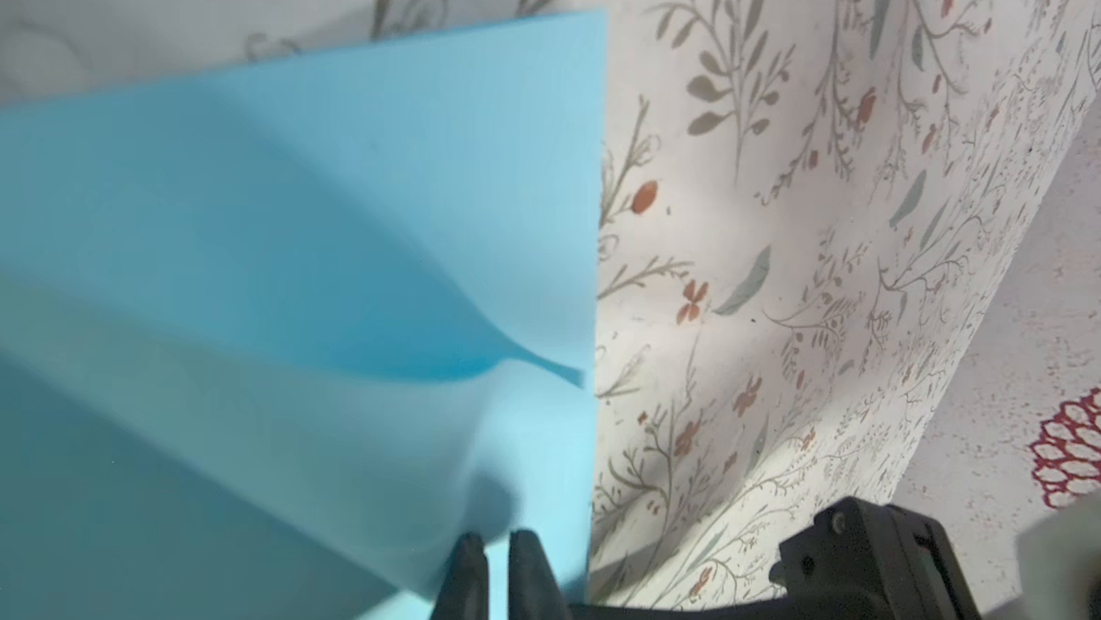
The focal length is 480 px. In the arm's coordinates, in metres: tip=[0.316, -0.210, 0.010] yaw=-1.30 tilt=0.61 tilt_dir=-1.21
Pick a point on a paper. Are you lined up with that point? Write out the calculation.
Paper: pixel (271, 265)
Going straight down, the gripper lands at: (476, 531)
Offset right in the picture ≈ -0.029 m
Offset up in the picture ≈ 0.063 m
Picture right, in the arm's axes = (cos(yaw), sin(yaw)) = (cos(-1.30), sin(-1.30)) = (0.267, -0.964)
Picture up, in the arm's axes = (-sin(yaw), cos(yaw)) = (0.964, 0.267)
Move = offset right * picture right + offset up * picture up = -0.029 * (0.267, -0.964) + 0.063 * (0.964, 0.267) = (0.053, 0.045) m
New position = tip + move = (0.316, -0.210) + (0.053, 0.045) = (0.369, -0.165) m
Distance to move = sqrt(0.053^2 + 0.045^2) = 0.070 m
Lined up (within 0.02 m)? 0.070 >= 0.02, so no
